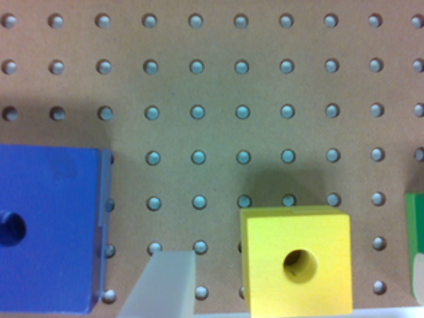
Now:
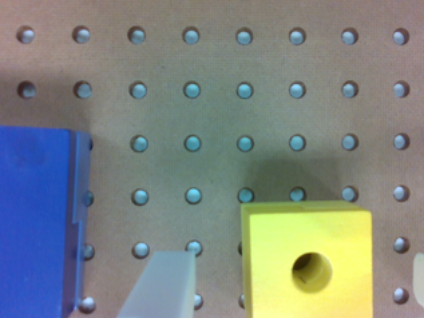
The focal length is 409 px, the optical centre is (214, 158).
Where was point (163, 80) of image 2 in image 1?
[173, 104]
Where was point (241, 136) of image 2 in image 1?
[240, 151]
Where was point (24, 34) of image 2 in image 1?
[55, 66]
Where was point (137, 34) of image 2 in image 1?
[150, 65]
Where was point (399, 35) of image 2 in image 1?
[374, 63]
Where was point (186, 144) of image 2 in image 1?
[193, 158]
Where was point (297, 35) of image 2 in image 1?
[287, 65]
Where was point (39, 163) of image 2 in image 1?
[72, 177]
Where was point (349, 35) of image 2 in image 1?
[332, 64]
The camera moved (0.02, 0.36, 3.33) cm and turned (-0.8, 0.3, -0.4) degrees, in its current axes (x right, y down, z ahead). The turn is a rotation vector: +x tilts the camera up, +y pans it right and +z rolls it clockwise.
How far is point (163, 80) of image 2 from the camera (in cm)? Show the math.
Match in image 1: (173, 104)
Lens distortion: small
With the camera's turn undone = (173, 104) rotated by (0.8, -0.3, 0.4) degrees = (171, 98)
Disparity in y = 98 − 80 = 18 px
Pixels from centre = 98 − 158 = -60 px
Depth = (focal length × move down − pixels from centre × move ahead) ÷ disparity = (409 × 0.36 − (-60) × 3.33) ÷ 18 = (147.24 − (-199.8)) ÷ 18 = 347.04 ÷ 18 = 19.3 cm
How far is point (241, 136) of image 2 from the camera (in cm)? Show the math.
Match in image 1: (240, 151)
Lens distortion: small
With the camera's turn undone = (240, 151) rotated by (0.8, -0.3, 0.4) degrees = (238, 145)
Disparity in y = 145 − 136 = 9 px, too small to triangulate
Depth ≈ 19.7 cm
